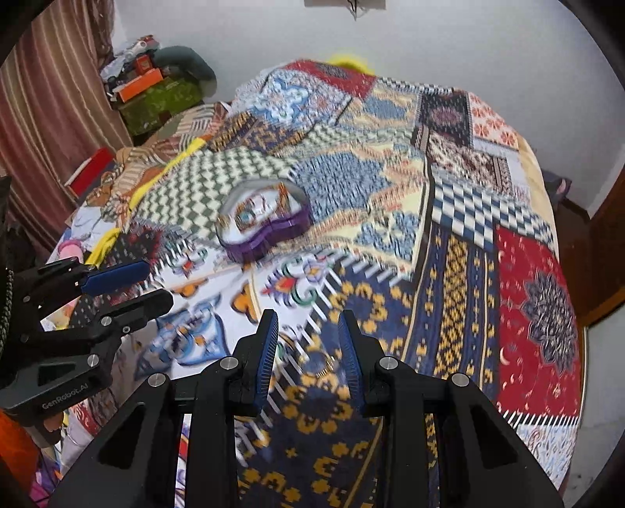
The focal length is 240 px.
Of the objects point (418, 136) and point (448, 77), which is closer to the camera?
point (418, 136)

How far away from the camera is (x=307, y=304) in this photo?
0.173 m

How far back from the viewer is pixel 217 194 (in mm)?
313

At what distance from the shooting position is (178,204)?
307mm

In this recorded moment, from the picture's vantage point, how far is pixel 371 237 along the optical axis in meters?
0.200

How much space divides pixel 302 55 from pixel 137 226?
1.313 meters

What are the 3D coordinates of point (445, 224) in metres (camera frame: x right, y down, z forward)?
(0.138, -0.033, 0.207)

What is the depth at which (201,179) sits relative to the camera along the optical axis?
31.9 cm

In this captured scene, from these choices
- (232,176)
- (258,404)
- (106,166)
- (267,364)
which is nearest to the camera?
(258,404)

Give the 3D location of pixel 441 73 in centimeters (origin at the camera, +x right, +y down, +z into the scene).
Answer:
(71.7, -97.2, 82.9)

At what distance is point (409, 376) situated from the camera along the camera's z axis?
0.223 ft

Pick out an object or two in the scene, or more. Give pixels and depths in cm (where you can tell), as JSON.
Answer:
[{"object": "bedspread", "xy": [449, 242], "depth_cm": 20.0}, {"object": "striped curtain", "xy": [51, 102]}]

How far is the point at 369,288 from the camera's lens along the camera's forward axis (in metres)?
0.177

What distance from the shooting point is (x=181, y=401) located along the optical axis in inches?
2.43

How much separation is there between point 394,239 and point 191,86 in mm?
1762

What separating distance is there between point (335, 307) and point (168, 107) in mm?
1637

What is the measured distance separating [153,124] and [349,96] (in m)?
1.359

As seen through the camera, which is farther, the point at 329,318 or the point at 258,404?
the point at 329,318
